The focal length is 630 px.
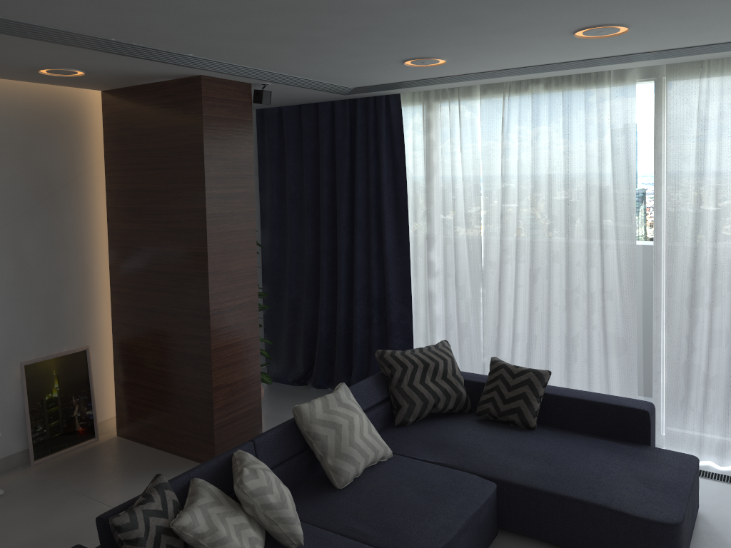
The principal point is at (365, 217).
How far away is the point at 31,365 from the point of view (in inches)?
168

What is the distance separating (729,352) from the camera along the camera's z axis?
3.90 meters

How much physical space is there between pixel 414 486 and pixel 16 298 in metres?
2.88

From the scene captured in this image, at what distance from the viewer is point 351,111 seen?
538 centimetres

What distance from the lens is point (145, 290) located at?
4.42 meters

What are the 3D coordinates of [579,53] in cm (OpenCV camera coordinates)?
(121, -93, 358)

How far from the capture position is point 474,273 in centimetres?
489

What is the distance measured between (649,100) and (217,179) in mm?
2927

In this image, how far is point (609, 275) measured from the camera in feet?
14.2

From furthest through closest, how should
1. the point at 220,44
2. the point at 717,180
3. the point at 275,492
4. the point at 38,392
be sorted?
the point at 38,392
the point at 717,180
the point at 220,44
the point at 275,492

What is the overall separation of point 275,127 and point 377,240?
4.80 ft

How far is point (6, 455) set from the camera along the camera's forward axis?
415cm

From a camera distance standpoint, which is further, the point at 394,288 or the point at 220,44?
the point at 394,288

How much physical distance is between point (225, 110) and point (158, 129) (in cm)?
48

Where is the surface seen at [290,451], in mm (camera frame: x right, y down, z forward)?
(-384, 1202, 3242)

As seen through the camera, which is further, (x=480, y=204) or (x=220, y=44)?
(x=480, y=204)

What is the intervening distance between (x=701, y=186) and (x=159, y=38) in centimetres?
326

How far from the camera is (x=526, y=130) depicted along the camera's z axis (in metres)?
4.63

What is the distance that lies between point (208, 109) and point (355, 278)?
2015 millimetres

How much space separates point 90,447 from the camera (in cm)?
451

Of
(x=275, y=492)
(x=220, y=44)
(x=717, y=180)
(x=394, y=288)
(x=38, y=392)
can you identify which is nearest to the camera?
(x=275, y=492)

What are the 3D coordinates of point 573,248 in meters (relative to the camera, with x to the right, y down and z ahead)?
(1.47, 0.22, 4.45)

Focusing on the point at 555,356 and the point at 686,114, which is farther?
the point at 555,356
